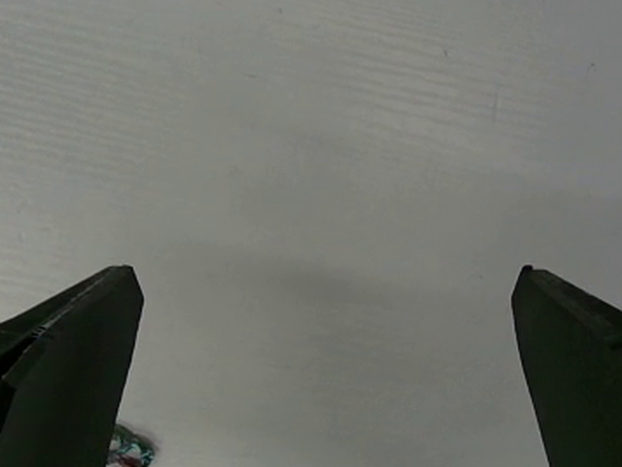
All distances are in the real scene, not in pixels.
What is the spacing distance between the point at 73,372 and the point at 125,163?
5.03 inches

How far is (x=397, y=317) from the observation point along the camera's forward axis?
10.36 inches

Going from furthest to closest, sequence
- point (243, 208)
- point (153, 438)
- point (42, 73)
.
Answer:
point (153, 438)
point (243, 208)
point (42, 73)

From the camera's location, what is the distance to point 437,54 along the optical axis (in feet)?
0.77

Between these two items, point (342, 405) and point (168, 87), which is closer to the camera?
point (168, 87)

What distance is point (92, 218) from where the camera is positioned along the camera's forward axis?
0.24 meters

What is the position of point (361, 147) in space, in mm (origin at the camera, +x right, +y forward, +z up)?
(18, 241, 31)

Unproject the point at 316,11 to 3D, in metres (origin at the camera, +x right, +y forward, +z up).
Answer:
(0.002, 0.225, 0.075)

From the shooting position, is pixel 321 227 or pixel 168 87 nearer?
pixel 168 87

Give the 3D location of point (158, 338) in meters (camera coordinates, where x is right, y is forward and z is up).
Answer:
(-0.055, 0.252, -0.038)

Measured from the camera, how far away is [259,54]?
22.7cm

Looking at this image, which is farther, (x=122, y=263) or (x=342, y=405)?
(x=342, y=405)

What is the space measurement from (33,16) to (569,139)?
0.628 ft

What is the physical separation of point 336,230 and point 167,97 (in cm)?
7.6

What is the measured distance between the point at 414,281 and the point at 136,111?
11.9 centimetres

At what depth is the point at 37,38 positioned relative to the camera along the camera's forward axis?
216 millimetres

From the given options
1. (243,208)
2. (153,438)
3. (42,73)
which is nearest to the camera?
(42,73)

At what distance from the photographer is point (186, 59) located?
0.22m

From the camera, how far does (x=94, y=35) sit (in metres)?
0.22

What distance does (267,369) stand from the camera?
0.26m

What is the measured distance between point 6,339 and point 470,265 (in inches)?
7.50

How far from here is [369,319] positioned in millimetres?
262

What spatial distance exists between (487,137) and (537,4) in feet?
0.16
